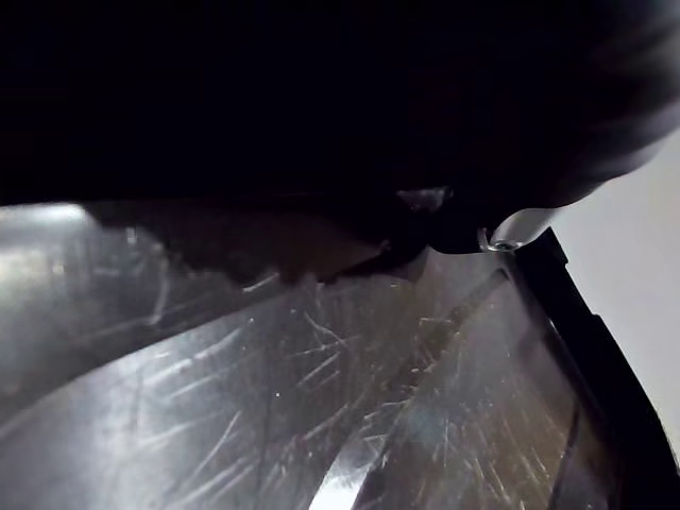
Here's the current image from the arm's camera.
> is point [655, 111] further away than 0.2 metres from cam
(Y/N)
N
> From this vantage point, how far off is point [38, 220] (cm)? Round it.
7 centimetres
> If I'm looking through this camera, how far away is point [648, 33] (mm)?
60 millimetres
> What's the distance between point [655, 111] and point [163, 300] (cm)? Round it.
13 centimetres
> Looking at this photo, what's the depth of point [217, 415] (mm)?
84 millimetres
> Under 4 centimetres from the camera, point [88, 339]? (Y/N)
N
